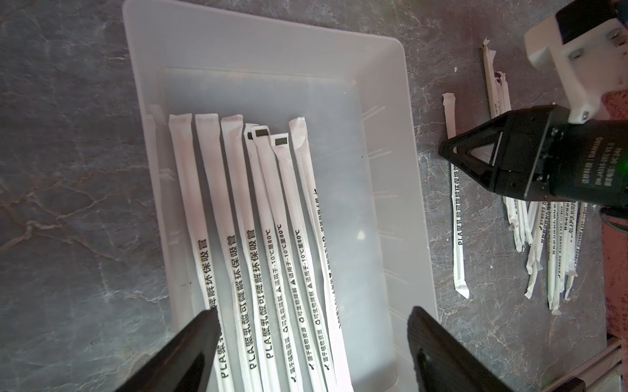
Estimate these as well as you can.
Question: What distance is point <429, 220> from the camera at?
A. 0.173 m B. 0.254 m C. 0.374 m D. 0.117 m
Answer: B.

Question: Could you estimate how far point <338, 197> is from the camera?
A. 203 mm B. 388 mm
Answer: A.

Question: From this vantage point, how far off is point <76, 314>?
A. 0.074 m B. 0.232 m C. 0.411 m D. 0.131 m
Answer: D.

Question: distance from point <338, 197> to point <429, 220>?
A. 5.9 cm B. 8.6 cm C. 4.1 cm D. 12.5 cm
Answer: D.

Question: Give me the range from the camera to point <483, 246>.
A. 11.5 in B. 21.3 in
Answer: A.

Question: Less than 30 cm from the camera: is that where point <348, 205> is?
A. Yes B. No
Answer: A.

